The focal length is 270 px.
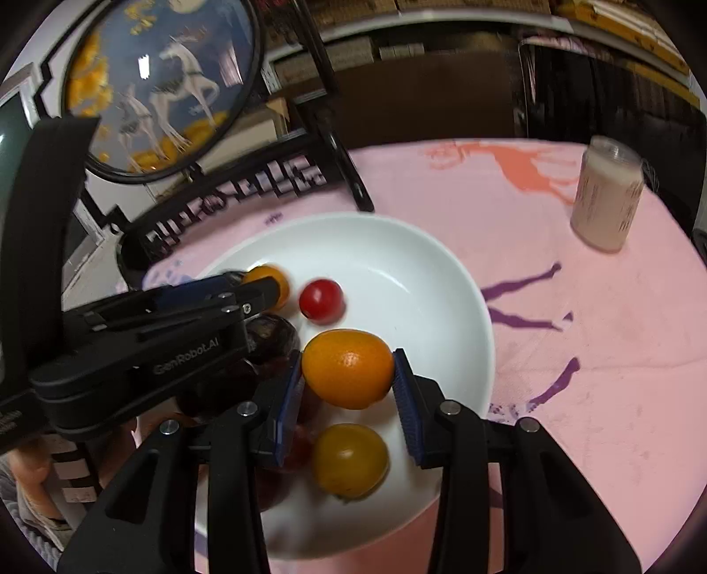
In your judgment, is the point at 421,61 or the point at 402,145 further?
the point at 421,61

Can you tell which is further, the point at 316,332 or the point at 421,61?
the point at 421,61

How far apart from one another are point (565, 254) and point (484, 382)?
156mm

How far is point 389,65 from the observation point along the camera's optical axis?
0.68m

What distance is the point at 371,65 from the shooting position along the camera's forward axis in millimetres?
699

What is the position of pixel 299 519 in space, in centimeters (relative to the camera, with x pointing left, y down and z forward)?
(2.7, 12.2, 10.3)

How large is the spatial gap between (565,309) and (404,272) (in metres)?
0.12

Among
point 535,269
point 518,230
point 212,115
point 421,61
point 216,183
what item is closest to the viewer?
point 535,269

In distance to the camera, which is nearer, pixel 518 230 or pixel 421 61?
pixel 518 230

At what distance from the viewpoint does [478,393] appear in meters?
0.11

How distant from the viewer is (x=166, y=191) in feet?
3.61

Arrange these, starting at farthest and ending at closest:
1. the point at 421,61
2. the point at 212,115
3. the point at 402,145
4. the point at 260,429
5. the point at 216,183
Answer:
the point at 421,61
the point at 402,145
the point at 216,183
the point at 212,115
the point at 260,429

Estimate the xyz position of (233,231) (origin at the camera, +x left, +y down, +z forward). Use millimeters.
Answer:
(163, -79, 349)

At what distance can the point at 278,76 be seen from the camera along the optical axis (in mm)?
815

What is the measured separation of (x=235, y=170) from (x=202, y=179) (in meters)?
0.05

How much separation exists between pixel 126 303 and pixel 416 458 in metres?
0.16

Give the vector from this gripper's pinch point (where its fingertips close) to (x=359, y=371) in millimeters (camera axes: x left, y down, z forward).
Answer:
(-2, -5, -29)

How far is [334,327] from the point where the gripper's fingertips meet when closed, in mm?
65

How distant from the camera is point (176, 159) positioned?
0.871 ft

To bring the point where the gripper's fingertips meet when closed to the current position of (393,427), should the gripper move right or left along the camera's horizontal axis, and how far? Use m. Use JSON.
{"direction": "right", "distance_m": 0.023}

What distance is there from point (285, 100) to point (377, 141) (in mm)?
401

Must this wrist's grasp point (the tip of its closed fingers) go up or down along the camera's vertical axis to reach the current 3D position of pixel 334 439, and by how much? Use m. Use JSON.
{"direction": "down", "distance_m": 0.030}

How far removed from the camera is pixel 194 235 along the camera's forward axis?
38.0 cm

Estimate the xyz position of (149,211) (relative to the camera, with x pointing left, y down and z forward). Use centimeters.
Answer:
(29.3, -11.2, 30.6)

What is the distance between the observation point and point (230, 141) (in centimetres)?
98.2

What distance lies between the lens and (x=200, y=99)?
226 millimetres

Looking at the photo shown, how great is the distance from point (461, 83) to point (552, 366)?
92.1 centimetres
